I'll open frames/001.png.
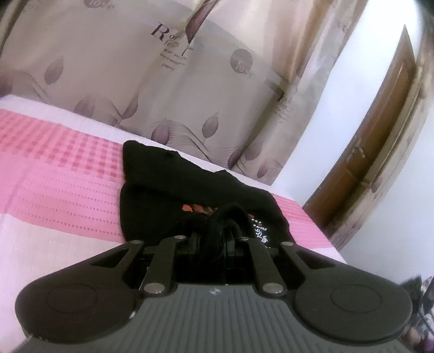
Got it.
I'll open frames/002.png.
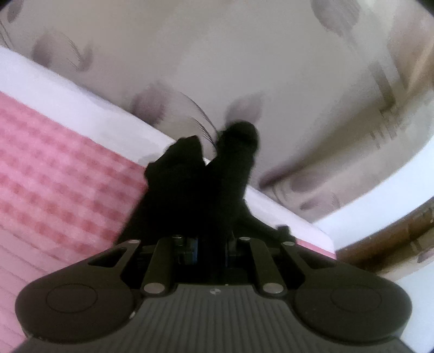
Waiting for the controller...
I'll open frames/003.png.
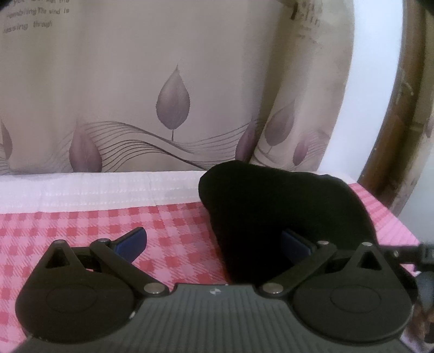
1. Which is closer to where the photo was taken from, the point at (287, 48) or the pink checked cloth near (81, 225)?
pink checked cloth near (81, 225)
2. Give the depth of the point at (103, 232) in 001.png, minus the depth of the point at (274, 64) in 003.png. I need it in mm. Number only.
-59
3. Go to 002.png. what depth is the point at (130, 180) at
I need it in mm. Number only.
252
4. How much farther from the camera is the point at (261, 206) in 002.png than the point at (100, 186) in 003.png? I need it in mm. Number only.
161
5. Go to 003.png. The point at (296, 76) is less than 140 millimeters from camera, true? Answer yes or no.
no
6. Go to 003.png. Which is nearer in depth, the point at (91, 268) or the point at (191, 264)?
point at (91, 268)
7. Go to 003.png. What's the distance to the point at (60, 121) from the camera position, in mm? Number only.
202
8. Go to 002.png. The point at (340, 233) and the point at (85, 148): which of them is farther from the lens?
point at (340, 233)
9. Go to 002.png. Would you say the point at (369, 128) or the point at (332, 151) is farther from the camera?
point at (332, 151)
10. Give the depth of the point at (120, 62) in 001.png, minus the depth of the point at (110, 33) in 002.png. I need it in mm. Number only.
223
